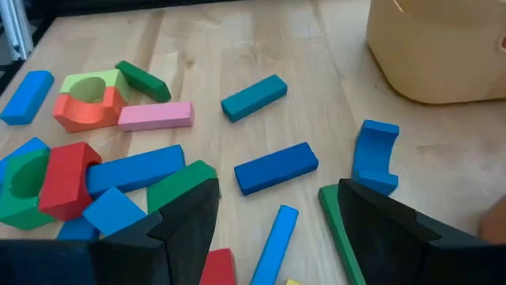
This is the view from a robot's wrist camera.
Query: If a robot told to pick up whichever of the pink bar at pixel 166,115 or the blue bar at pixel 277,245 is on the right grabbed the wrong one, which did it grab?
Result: the pink bar
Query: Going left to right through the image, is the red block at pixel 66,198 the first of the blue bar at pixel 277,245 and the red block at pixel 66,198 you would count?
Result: yes
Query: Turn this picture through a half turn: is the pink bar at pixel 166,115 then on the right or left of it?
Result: right
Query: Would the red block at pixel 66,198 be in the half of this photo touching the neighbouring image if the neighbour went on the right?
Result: no
